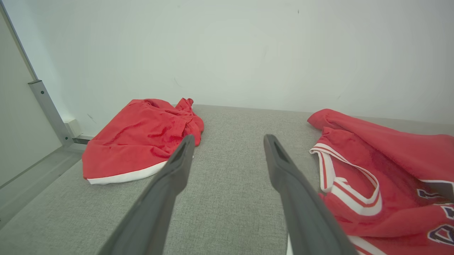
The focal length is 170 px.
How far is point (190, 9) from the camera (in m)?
0.523
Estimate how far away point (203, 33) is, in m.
0.551
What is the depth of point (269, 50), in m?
0.544
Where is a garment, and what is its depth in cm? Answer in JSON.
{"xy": [129, 149], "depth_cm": 26.7}
